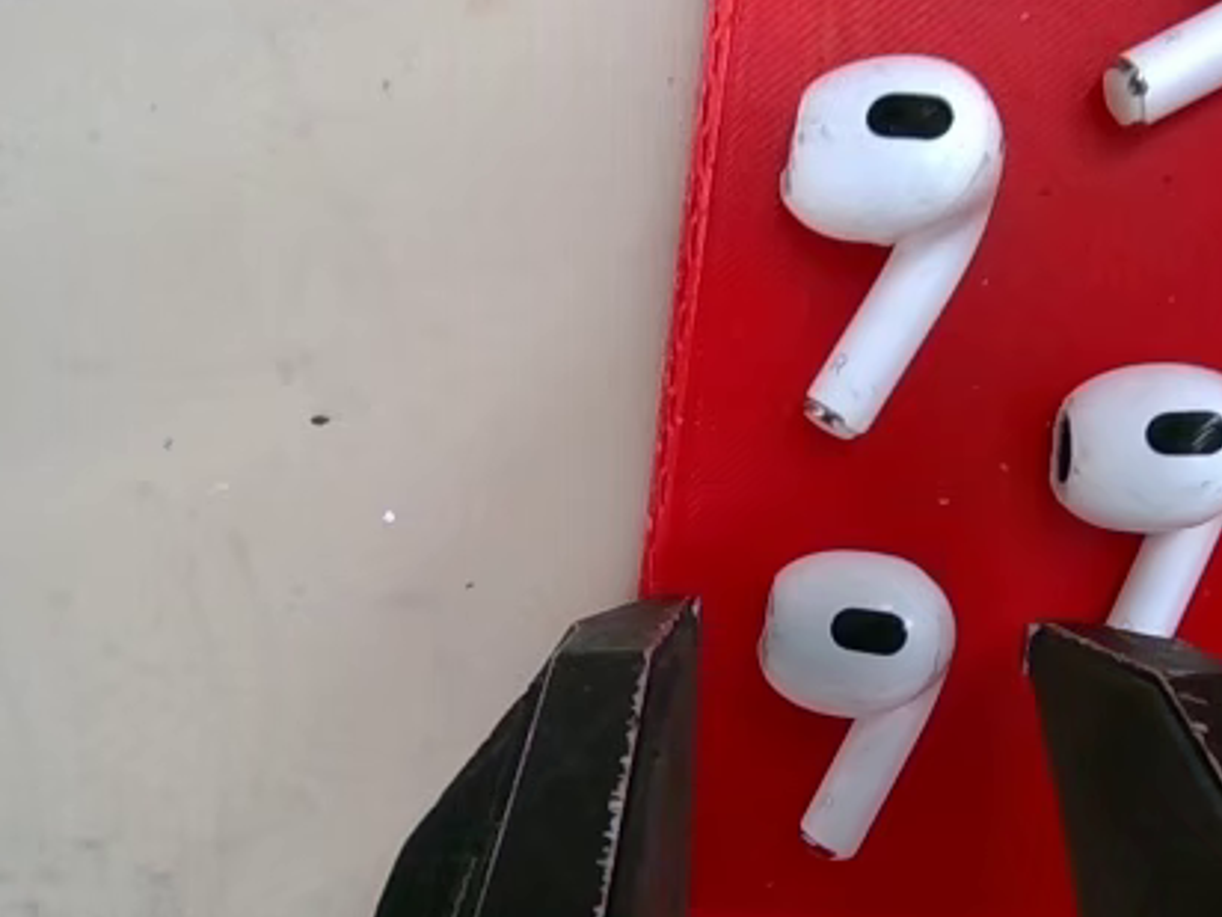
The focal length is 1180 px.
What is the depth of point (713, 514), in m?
0.11
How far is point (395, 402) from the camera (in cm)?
10.7
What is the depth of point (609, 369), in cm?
10.7
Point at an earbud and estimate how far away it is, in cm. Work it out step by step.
Position in the image: (894, 161)
Edge pixels: (832, 432), (918, 56)
Size in pixels = √((918 - 832)² + (432 - 56)²) = 386 px
True size ≈ 3.1 cm
Depth = focal length × true size / size in pixels = 1180 × 3.1 / 386 = 9.5 cm
